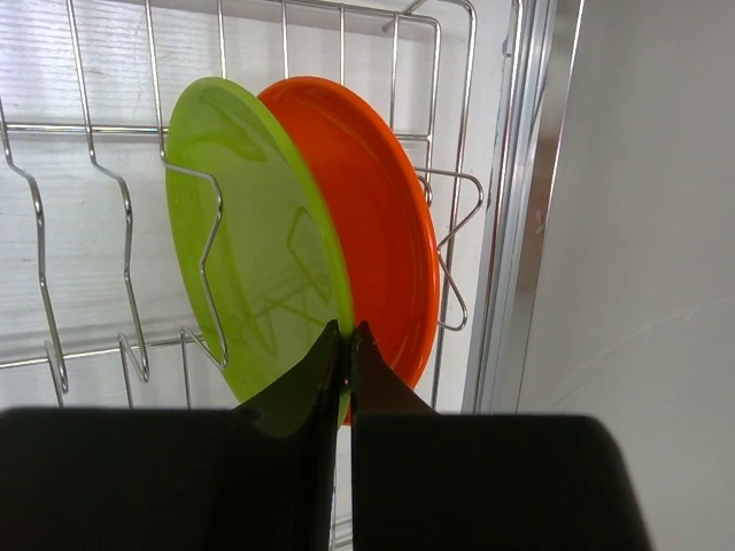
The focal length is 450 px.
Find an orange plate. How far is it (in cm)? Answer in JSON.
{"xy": [365, 178], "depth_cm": 16.4}
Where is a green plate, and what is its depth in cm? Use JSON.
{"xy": [277, 270], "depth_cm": 18.3}
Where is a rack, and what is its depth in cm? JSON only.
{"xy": [133, 347], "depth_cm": 25.9}
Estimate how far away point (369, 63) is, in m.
0.261
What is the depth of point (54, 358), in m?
0.242
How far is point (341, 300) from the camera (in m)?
0.133
